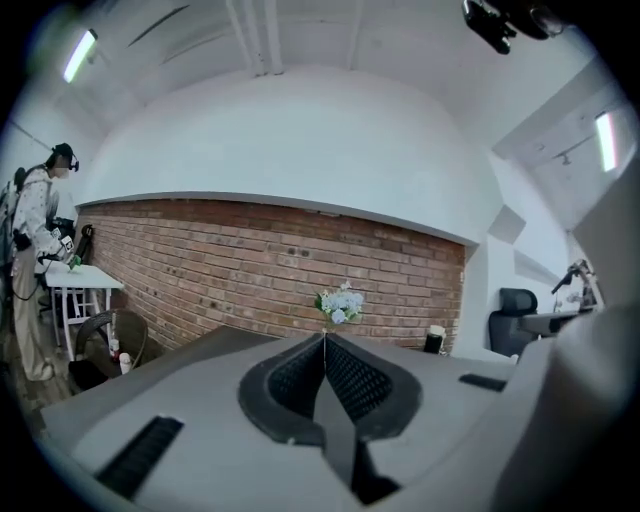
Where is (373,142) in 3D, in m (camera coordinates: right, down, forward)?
(0.295, -0.668, 0.737)

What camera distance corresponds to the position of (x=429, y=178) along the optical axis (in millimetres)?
729

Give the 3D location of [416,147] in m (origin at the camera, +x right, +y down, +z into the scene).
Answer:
(0.604, -0.705, 0.759)

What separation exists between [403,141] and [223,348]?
1443 millimetres

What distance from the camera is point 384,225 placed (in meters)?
0.82

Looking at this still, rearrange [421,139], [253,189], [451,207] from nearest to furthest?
[253,189] < [451,207] < [421,139]

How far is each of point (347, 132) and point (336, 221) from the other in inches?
21.69

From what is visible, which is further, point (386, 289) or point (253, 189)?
point (386, 289)

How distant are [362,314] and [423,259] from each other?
1.612 feet

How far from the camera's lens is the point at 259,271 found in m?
0.74

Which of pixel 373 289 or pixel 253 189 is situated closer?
pixel 253 189

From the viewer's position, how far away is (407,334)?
2.424ft

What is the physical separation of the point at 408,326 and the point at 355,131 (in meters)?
1.19

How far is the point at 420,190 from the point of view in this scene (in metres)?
0.71

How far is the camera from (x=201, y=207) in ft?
2.54

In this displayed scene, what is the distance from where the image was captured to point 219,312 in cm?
69.8

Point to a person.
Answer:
(35, 249)

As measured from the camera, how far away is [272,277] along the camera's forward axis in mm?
745
